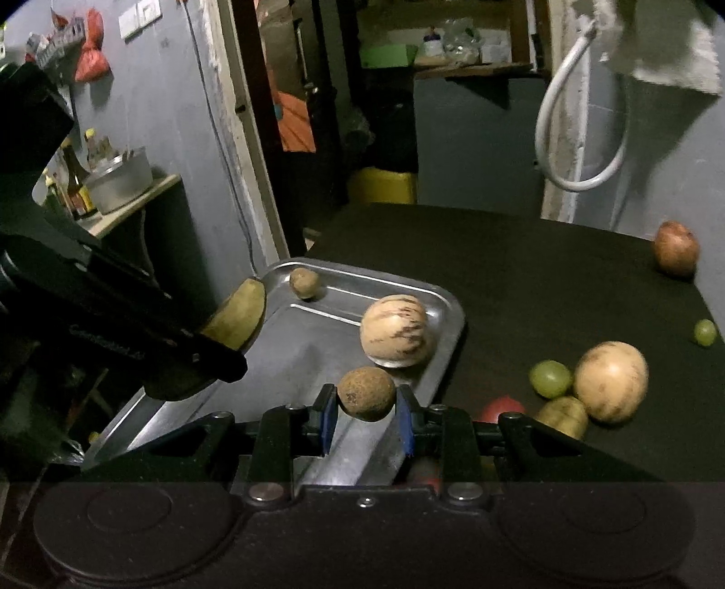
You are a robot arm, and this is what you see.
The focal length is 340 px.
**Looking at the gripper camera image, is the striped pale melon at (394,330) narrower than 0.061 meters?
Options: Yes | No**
Yes

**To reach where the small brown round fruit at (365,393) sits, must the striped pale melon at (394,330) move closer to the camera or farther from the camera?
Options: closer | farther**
closer

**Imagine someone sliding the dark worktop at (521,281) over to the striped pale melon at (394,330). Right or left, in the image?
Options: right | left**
left

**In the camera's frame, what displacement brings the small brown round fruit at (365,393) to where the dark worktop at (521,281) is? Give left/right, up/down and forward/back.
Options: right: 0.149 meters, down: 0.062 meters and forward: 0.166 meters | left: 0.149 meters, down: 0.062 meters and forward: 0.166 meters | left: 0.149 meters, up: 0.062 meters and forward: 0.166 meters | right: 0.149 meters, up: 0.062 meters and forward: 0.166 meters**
right: 0.149 meters, up: 0.062 meters and forward: 0.166 meters

